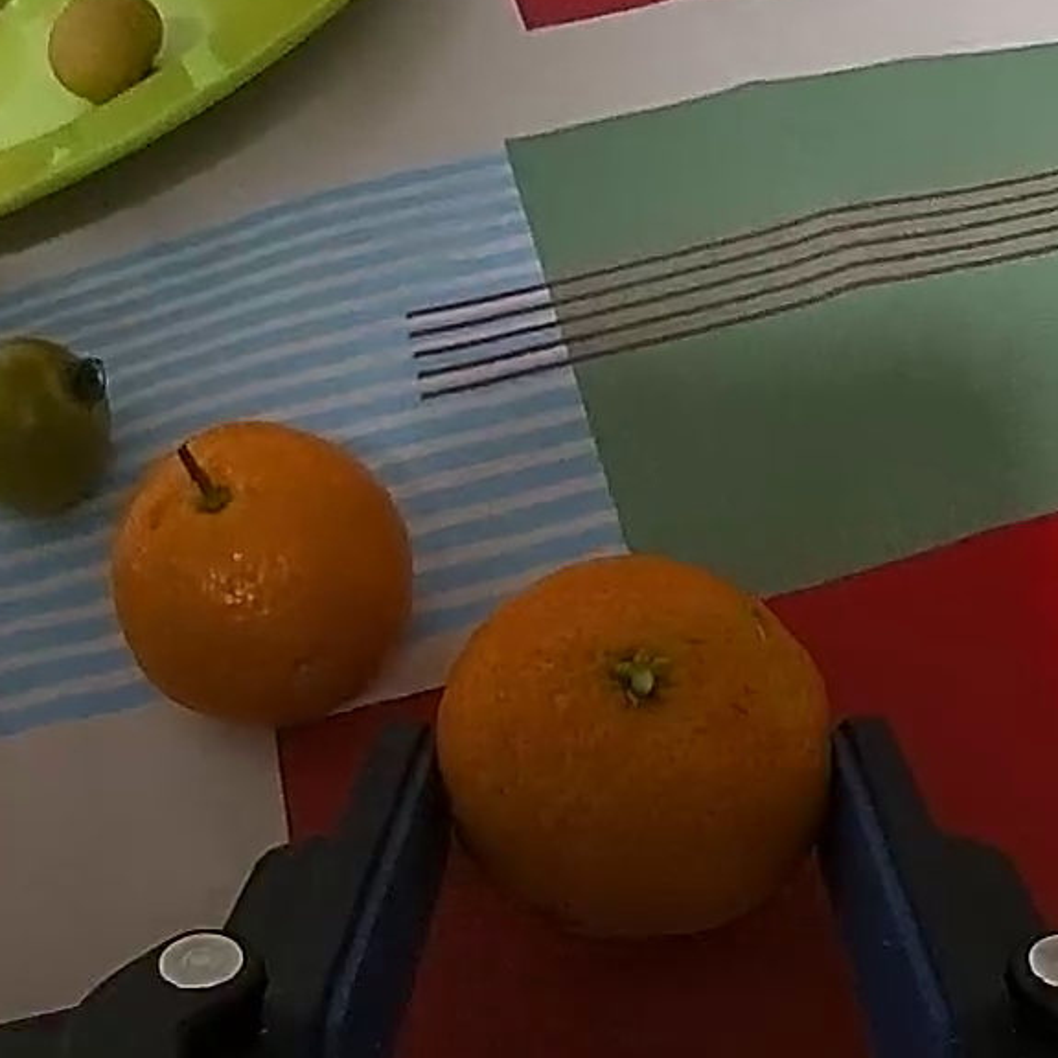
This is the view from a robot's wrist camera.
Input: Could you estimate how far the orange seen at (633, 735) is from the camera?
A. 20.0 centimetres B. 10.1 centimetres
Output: B
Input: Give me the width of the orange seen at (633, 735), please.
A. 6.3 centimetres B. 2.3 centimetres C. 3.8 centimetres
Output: C
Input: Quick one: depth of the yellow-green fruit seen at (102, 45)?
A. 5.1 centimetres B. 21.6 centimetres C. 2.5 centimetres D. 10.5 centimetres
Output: B
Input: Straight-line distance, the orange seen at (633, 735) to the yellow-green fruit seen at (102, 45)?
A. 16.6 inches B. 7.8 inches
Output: B
